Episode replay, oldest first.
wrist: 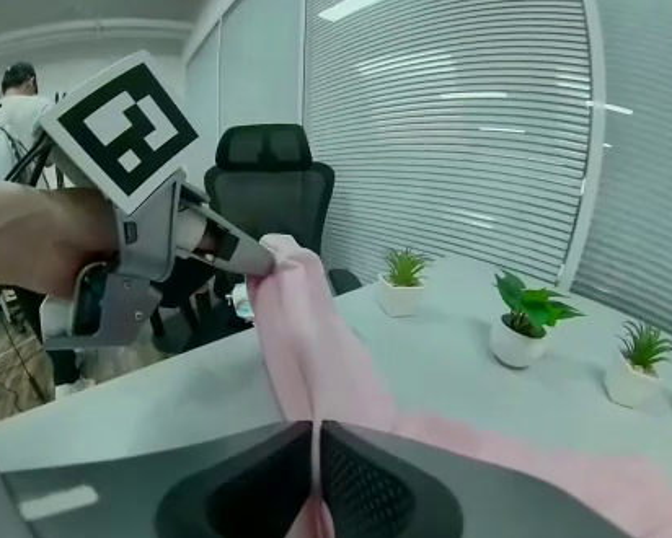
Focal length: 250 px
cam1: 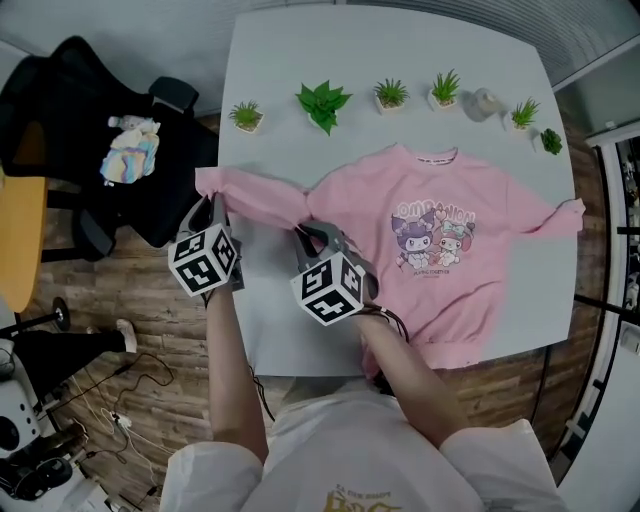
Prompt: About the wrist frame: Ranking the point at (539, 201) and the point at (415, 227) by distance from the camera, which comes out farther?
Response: the point at (415, 227)

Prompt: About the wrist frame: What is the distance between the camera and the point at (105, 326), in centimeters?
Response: 11.0 cm

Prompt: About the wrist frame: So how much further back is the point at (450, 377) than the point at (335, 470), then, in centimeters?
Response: 13.4 cm

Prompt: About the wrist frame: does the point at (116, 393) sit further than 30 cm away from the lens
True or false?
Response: false

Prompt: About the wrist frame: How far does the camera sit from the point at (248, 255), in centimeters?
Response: 18.2 cm

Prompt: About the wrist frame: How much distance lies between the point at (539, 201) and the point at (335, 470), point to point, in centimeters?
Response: 74.6 cm

